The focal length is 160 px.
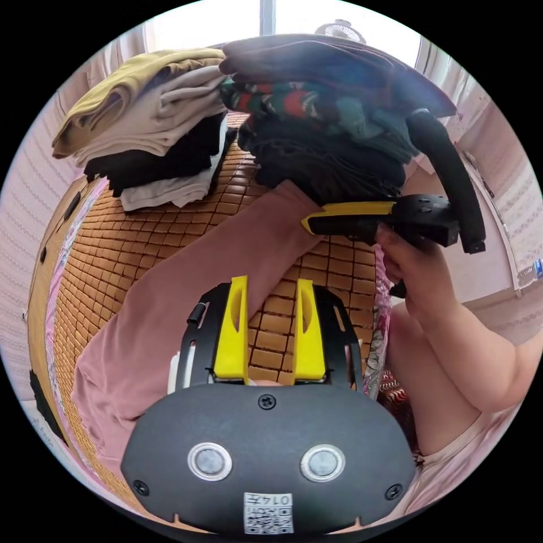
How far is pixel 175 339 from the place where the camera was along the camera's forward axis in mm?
170

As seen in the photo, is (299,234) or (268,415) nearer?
(268,415)

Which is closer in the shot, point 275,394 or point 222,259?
point 275,394

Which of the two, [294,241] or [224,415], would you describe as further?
[294,241]

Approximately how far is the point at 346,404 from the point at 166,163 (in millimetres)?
368

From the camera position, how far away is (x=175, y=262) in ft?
0.657

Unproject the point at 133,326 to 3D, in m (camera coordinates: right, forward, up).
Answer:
(-0.203, 0.170, -0.071)

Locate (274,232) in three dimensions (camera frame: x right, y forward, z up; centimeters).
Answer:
(-0.1, 21.6, 6.1)

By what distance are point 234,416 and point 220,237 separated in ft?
0.687

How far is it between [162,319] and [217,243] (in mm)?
128

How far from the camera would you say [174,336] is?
0.171m

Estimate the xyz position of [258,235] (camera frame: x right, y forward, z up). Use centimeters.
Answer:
(-2.2, 21.4, 5.7)

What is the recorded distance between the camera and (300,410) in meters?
0.043

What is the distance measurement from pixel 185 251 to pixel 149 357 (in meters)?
0.157

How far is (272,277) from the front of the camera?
0.648 feet

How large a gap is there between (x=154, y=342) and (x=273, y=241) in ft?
0.699

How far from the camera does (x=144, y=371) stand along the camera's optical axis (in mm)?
152

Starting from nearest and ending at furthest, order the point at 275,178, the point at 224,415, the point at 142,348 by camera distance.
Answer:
the point at 224,415, the point at 142,348, the point at 275,178

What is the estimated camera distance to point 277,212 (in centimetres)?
22.4

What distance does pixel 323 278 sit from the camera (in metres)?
0.201

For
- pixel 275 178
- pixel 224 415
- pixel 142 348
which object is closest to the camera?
pixel 224 415

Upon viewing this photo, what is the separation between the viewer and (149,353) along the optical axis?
161 mm
